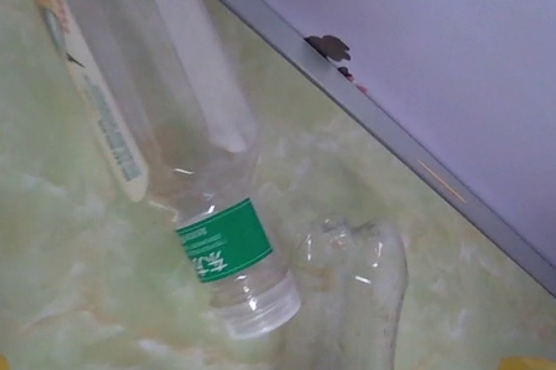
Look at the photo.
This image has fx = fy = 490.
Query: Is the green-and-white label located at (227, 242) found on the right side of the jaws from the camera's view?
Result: No
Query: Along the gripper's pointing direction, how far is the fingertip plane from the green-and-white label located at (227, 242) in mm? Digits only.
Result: 106
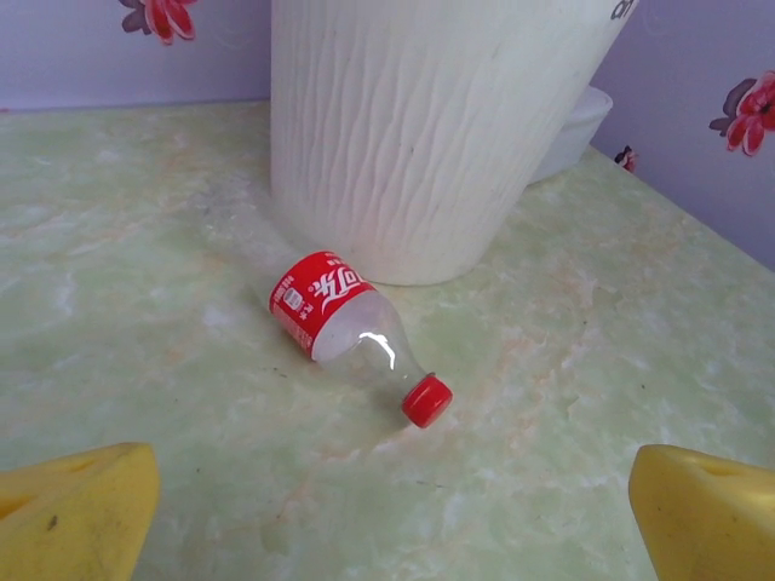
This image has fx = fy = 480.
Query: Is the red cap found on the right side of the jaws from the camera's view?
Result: Yes
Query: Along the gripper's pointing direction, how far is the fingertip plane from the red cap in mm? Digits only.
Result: 142
